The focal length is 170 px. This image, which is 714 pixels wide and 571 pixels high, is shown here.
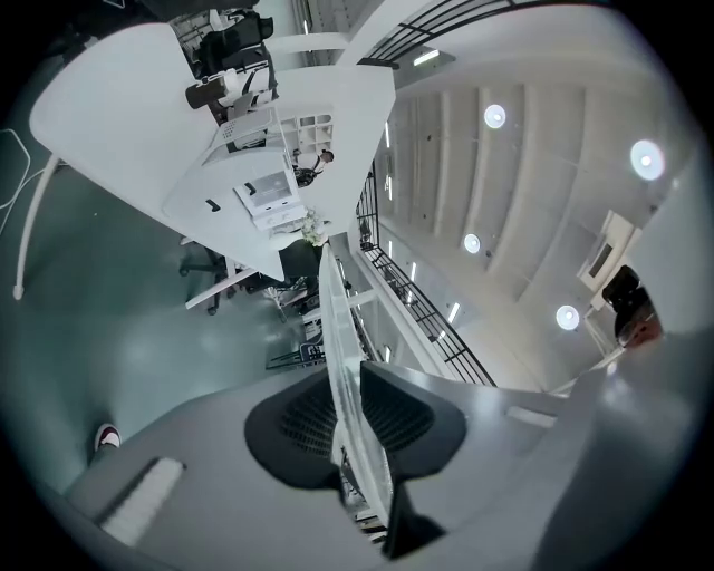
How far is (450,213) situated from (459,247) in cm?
126.5

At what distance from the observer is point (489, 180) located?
145.48 inches

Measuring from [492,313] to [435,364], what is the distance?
107.46 inches

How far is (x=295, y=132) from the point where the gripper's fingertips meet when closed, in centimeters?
359.7

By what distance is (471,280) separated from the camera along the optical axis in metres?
4.91

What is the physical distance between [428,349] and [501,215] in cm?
436.2

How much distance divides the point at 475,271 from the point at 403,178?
4766mm

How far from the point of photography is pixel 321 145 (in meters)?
2.77

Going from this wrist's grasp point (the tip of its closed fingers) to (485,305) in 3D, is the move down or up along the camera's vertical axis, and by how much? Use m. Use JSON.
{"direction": "down", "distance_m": 0.579}

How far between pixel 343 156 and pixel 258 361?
13.826 feet

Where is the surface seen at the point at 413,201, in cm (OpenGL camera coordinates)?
(262.2, 359.6, -660.1)

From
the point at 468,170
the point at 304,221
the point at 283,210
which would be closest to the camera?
the point at 283,210

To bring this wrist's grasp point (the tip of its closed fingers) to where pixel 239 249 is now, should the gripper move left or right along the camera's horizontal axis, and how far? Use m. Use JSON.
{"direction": "left", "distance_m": 0.410}

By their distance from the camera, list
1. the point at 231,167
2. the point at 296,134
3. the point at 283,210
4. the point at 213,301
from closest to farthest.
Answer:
the point at 231,167
the point at 283,210
the point at 213,301
the point at 296,134

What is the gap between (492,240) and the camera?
4.24m

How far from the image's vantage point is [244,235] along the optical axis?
60.3cm

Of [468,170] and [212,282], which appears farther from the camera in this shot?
[468,170]

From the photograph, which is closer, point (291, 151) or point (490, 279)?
point (291, 151)

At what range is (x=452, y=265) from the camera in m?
5.47

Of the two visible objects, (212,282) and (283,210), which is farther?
(212,282)

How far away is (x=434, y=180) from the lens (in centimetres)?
528.6

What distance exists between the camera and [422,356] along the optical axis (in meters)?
3.40

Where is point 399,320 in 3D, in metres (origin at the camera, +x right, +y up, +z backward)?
(1.186, -0.908, -4.073)

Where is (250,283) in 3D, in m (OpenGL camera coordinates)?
(-0.807, 0.005, -1.216)

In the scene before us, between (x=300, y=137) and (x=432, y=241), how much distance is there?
18.893 ft

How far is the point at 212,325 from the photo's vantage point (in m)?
1.20

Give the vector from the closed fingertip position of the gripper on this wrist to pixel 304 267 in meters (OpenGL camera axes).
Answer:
(-0.457, 0.215, -1.413)
